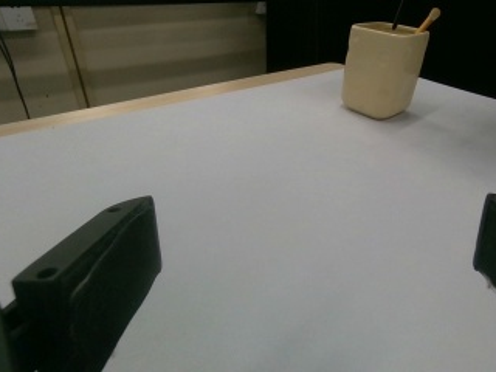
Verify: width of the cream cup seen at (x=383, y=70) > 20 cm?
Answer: no
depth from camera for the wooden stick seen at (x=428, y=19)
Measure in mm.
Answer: 432 mm
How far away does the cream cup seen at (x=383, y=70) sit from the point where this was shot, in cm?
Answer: 42 cm
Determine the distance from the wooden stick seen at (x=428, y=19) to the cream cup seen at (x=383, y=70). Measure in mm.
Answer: 94 mm
